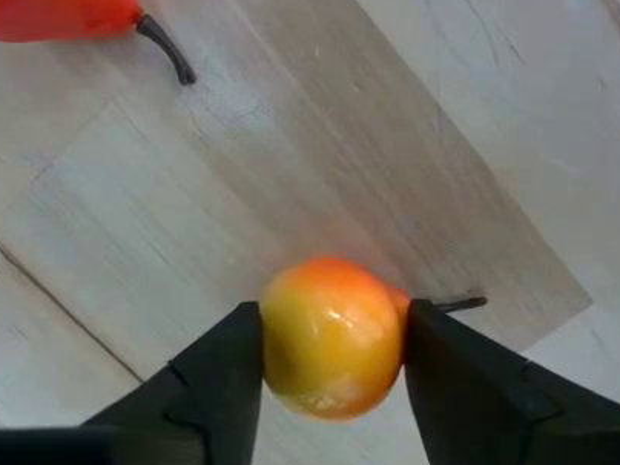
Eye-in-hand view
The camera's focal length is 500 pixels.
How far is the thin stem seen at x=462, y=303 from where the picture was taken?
11.2 centimetres
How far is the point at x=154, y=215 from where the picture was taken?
10.9 centimetres
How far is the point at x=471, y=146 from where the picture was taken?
10.2 centimetres
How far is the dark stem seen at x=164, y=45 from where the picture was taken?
9.6 centimetres
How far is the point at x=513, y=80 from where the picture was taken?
9.8 centimetres
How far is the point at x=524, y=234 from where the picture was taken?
10.7 centimetres
